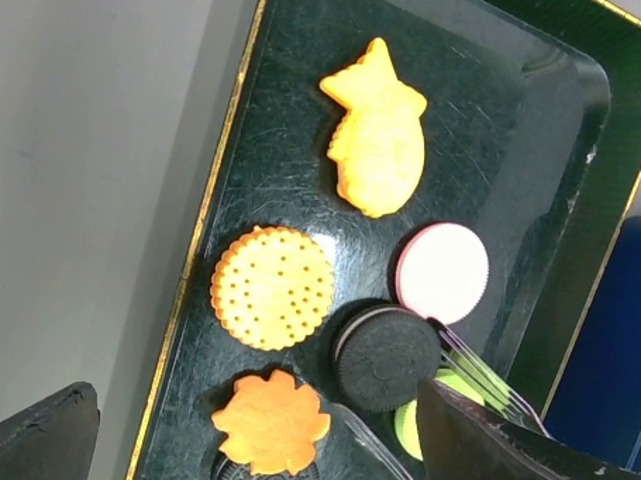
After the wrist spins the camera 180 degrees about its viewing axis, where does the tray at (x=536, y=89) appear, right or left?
Left

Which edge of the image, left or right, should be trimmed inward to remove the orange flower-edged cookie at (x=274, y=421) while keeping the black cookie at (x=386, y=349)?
Left

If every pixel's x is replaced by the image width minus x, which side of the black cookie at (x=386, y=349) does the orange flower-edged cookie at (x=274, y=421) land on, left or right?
Right

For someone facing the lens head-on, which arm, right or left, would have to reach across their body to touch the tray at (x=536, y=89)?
Right

